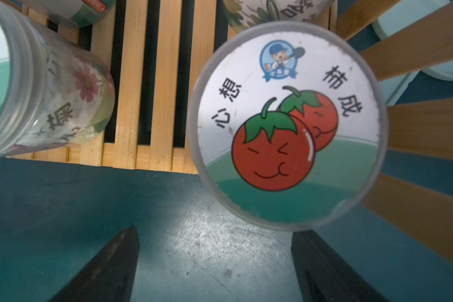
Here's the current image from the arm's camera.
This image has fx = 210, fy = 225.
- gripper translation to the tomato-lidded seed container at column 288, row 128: right 31 mm, up 46 mm, forward 15 mm
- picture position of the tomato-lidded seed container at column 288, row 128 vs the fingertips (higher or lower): higher
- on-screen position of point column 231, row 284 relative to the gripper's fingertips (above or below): below
